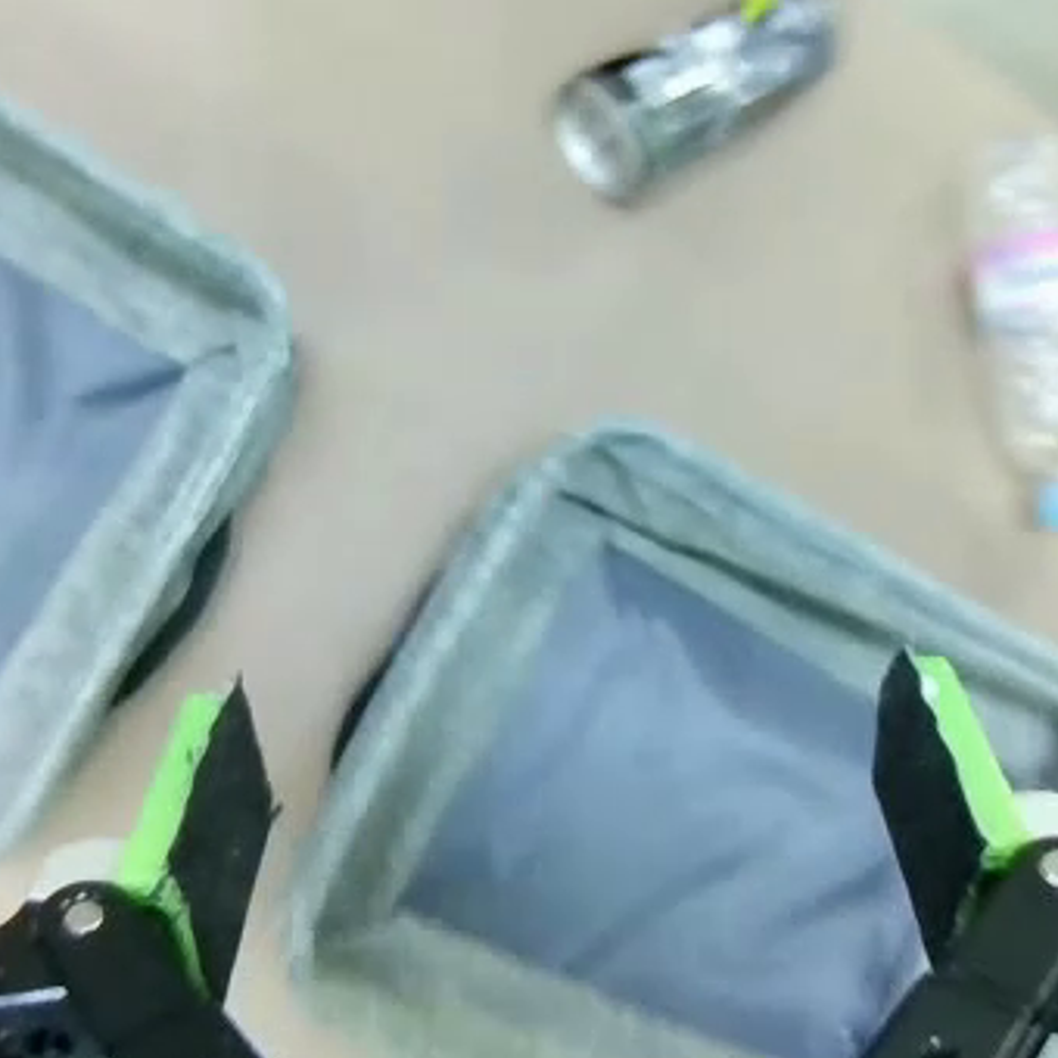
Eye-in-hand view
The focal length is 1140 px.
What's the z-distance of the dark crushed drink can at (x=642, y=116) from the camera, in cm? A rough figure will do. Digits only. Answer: 42
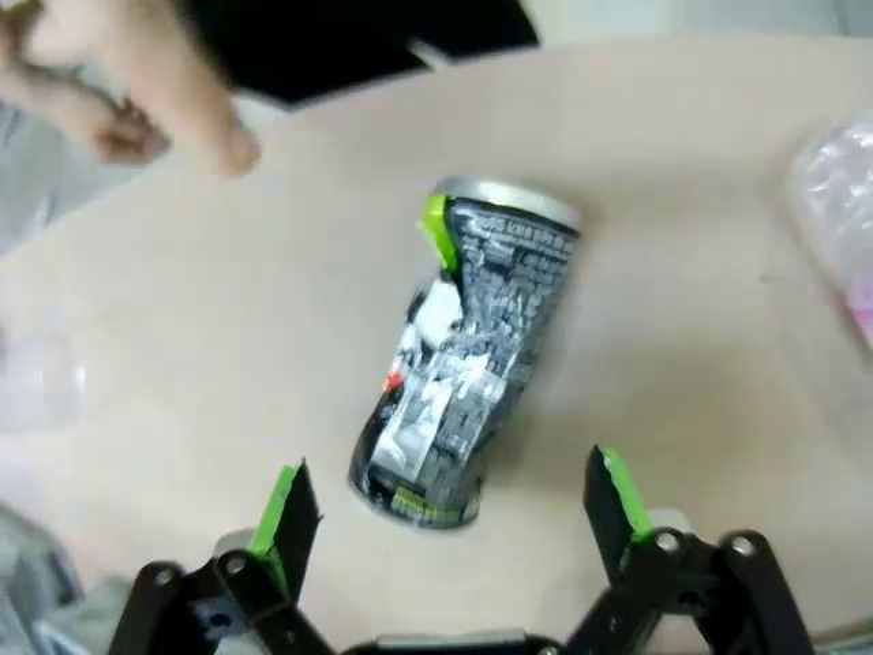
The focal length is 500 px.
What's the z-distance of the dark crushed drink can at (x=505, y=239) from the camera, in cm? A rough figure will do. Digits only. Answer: 14
